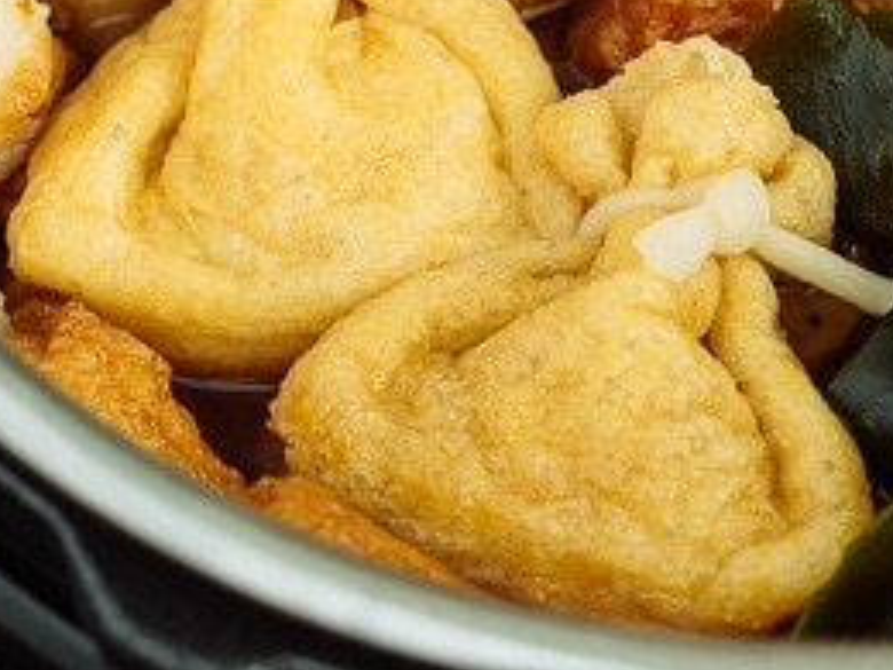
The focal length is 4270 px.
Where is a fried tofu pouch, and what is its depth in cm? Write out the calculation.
Pixel: (602, 383)
Opposite edges: (465, 575), (788, 128)
Size in pixels = sqrt((788 - 465)^2 + (575 - 128)^2) = 551 px
True size: about 6.0 cm
Distance from the camera = focal length * true size / size in pixels = 4270 * 6.0 / 551 = 46.5 cm
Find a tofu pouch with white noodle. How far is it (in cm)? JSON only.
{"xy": [283, 104], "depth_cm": 48.8}
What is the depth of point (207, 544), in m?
0.411
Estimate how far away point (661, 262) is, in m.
0.470
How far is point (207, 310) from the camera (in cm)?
48.2
